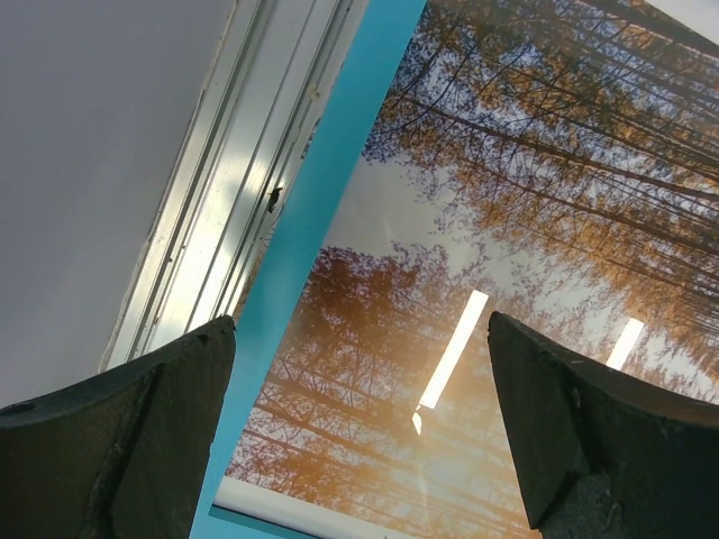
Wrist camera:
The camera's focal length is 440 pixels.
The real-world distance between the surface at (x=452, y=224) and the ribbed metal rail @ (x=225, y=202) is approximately 10 cm.
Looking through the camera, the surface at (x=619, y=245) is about 20 cm away.
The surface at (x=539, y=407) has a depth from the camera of 11 cm.
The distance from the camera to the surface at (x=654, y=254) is 20 cm.
